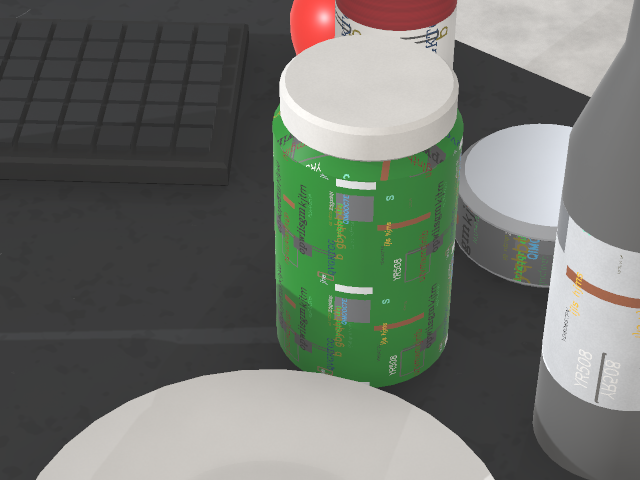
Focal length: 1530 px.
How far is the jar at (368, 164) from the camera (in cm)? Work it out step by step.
Actual span ≈ 14.0 cm
Opposite edges: (368, 35), (368, 384)
Span in pixels = 384 − 35 = 349 px
Depth = focal length × actual span ÷ span in pixels = 1530 × 14.0 ÷ 349 = 61.4 cm
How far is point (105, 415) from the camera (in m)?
0.595
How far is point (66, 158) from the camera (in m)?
0.727
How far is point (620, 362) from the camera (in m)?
0.548
